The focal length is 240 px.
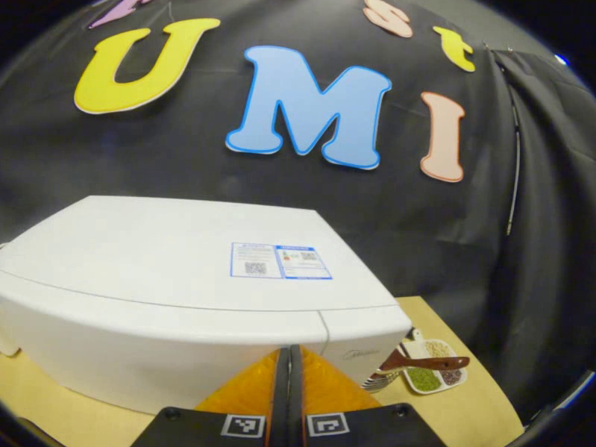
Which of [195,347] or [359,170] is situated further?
[359,170]

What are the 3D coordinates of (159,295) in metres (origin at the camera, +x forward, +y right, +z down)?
(0.135, -0.094, 0.054)

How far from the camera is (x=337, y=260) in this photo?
0.23 m

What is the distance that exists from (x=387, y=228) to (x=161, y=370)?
0.57 meters

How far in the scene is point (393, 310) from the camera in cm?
16.9

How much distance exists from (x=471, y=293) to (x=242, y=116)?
945 mm

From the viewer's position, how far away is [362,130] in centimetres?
49.9

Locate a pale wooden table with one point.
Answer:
(55, 407)

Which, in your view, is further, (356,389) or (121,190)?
(121,190)

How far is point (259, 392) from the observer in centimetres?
8.1

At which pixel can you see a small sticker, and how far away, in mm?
(285,258), 219 mm

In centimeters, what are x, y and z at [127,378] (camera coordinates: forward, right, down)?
(11.9, -14.3, 14.6)

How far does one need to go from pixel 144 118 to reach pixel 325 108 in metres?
0.38

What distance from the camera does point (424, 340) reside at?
0.43 m

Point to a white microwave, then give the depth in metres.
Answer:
(167, 296), 0.136 metres

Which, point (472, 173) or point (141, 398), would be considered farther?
point (472, 173)

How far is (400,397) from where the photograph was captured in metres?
0.29

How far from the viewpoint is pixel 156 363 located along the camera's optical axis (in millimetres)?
116

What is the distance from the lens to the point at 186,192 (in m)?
0.44

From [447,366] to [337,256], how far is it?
0.22 m
